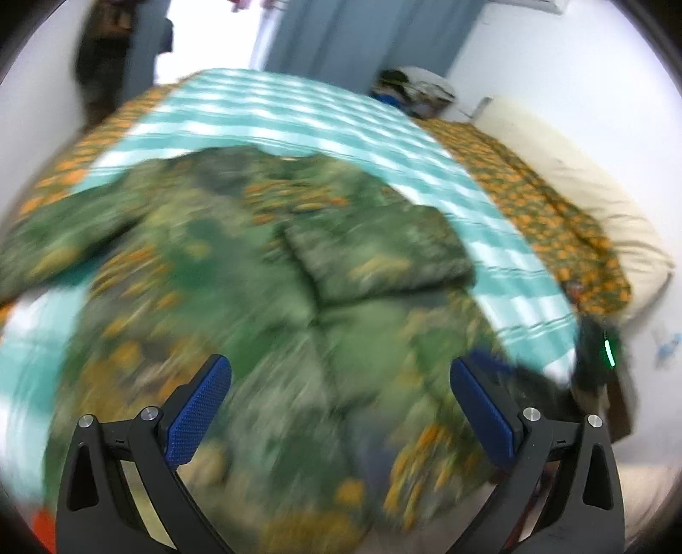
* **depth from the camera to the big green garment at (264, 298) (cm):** 26.6
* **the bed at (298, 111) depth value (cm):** 77.0
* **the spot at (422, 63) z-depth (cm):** 182.3
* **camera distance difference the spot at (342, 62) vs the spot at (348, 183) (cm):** 118.8
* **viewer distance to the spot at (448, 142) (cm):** 123.0
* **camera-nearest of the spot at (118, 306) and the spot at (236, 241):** spot at (118, 306)
